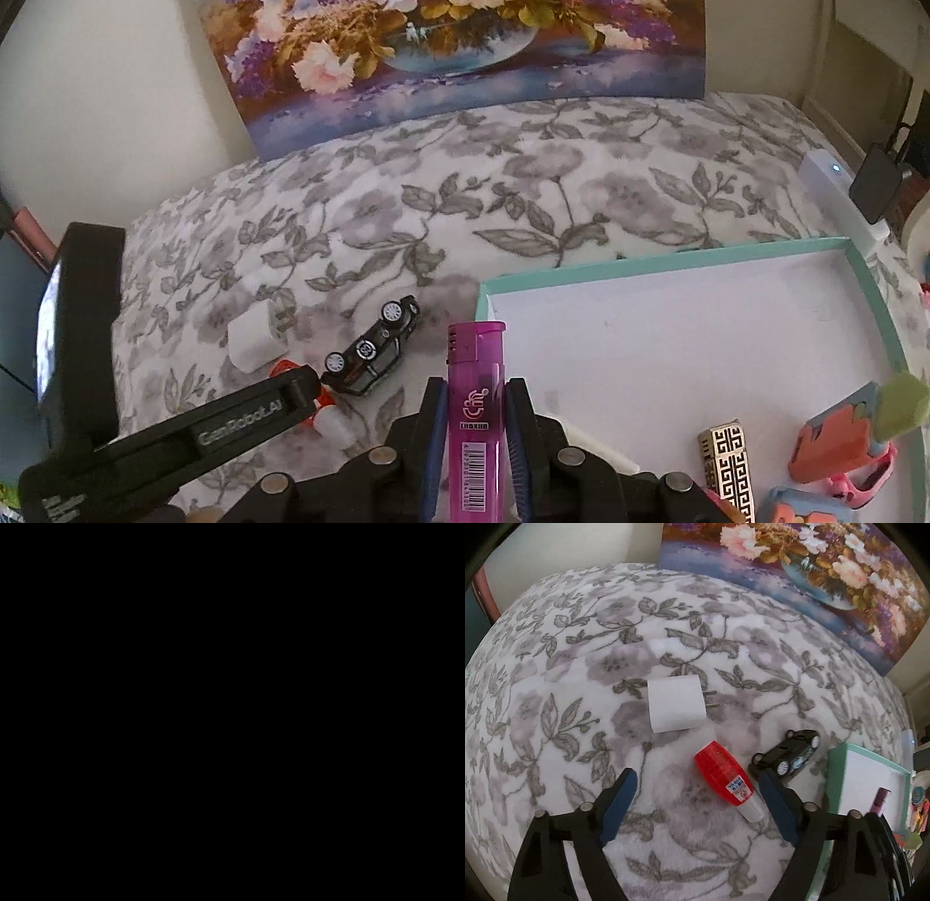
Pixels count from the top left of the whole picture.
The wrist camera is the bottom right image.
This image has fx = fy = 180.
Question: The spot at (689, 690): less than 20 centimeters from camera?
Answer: Yes.

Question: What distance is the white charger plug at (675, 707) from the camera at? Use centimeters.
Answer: 13.0 centimeters.

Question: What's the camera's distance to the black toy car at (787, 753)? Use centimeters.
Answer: 12.7 centimeters.

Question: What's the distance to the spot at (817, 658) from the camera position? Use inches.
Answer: 8.3 inches.

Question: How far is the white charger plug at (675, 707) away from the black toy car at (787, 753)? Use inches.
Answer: 3.7 inches.

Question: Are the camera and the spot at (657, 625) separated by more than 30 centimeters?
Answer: No.

